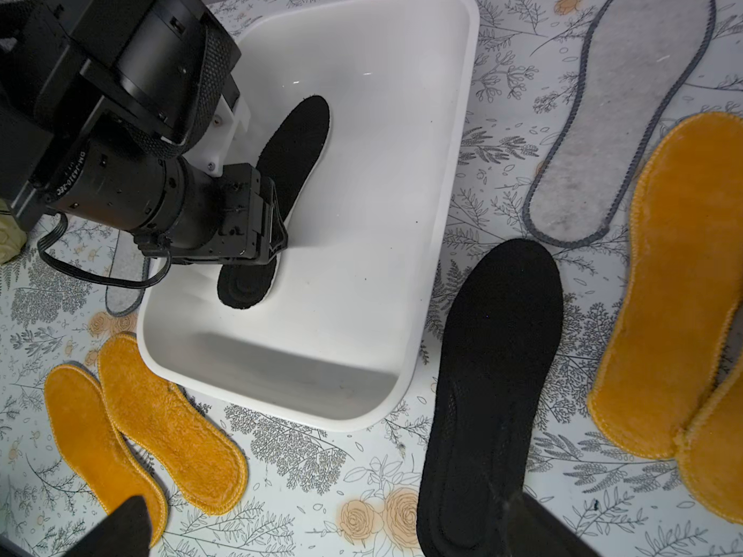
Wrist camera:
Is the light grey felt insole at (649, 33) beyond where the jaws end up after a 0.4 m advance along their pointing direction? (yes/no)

No.

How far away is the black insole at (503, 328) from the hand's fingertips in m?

0.233 m.

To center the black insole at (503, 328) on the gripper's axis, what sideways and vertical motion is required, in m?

Right 0.137 m and down 0.048 m.

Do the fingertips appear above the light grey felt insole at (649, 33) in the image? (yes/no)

No.

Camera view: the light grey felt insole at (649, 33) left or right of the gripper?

Right.

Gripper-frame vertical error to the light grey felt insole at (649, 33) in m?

Up 0.146 m.

